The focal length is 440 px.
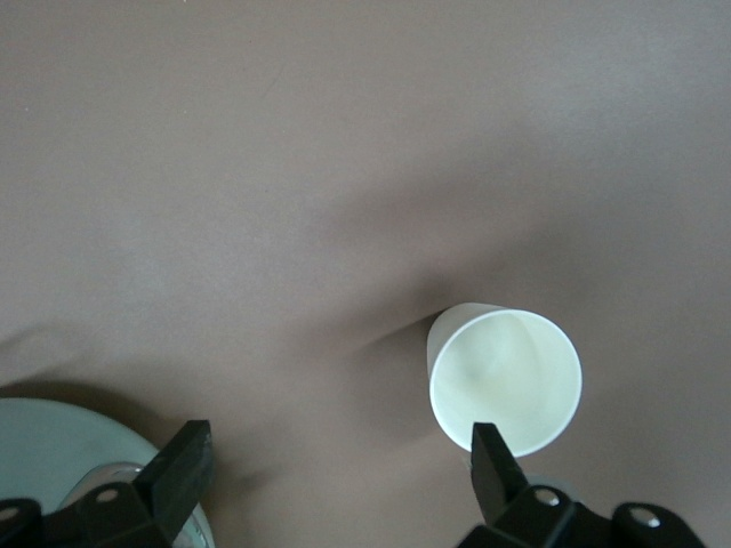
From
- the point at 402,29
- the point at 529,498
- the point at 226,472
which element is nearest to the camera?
the point at 529,498

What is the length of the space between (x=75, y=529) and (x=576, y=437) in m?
0.31

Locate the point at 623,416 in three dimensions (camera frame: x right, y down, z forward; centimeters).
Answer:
(18.0, 9.7, 31.1)

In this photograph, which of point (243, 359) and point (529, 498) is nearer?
point (529, 498)

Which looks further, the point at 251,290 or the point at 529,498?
the point at 251,290

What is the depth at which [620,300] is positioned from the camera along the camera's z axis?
0.988 feet

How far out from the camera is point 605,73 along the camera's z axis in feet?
0.93

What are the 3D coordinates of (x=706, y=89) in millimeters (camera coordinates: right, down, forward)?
(220, -123, 286)

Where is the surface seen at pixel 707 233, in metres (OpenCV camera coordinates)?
(0.229, -0.031, 0.297)

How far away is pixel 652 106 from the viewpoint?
28.7cm

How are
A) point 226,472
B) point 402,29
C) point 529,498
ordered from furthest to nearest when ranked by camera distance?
point 226,472 → point 402,29 → point 529,498

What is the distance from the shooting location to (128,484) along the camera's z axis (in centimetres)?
11.3

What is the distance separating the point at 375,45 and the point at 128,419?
301mm

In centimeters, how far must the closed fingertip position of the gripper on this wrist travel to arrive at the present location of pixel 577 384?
12.9

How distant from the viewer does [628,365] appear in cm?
30.7

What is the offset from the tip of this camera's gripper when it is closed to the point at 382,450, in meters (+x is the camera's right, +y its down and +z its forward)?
(0.019, 0.058, 0.146)

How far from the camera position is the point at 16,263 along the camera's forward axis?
11.48 inches

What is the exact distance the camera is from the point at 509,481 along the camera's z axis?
115mm

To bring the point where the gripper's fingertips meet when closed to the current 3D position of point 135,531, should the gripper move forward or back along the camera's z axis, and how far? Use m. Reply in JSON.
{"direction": "back", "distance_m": 0.076}

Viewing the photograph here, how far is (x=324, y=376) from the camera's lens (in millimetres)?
304

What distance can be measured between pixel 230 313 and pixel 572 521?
24.5 cm

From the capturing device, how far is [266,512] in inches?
12.36

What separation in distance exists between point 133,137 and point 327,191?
130mm

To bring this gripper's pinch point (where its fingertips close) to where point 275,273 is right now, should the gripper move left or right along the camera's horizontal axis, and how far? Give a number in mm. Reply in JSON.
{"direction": "left", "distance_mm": 52}

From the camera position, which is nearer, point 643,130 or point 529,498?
point 529,498

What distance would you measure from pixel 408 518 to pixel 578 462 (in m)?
0.13

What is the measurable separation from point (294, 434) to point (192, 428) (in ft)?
0.58
